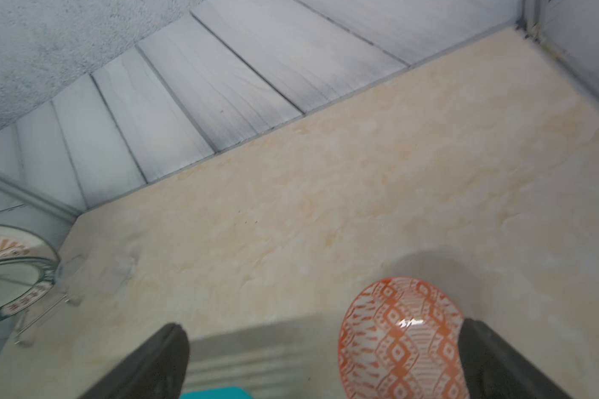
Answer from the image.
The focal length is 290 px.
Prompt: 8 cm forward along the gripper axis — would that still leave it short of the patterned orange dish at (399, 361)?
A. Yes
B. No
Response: A. Yes

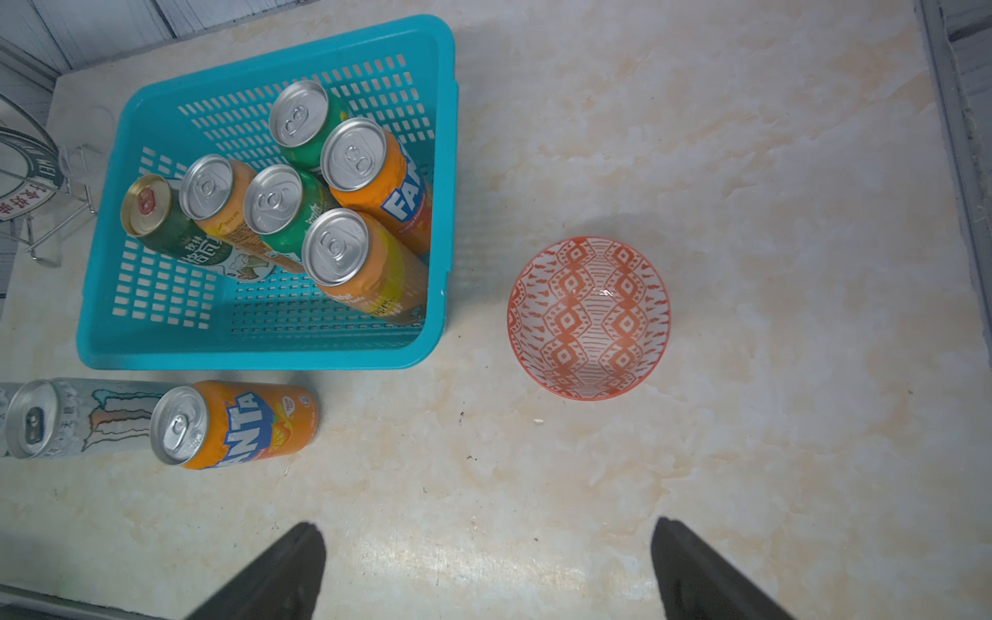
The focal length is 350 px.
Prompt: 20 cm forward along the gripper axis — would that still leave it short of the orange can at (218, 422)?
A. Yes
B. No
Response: B. No

